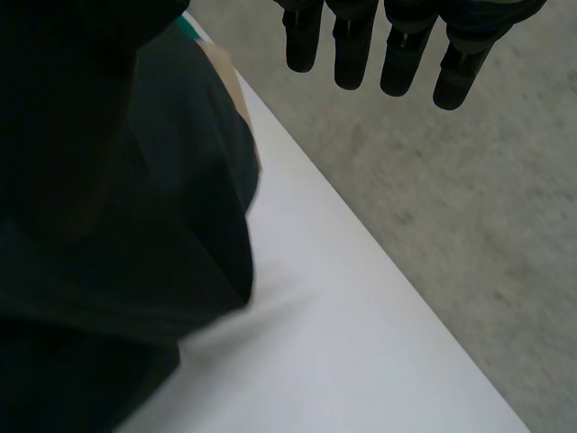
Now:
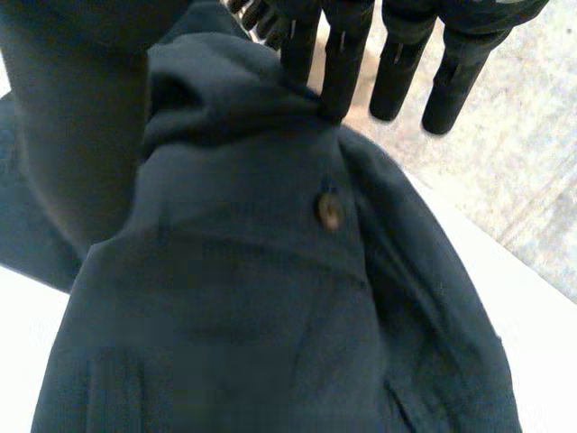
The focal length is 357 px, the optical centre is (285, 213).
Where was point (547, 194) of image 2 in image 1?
[351, 125]
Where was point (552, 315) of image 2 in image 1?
[328, 210]
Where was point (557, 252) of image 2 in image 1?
[350, 171]
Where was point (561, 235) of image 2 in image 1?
[354, 158]
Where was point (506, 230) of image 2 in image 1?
[321, 151]
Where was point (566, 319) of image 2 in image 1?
[338, 215]
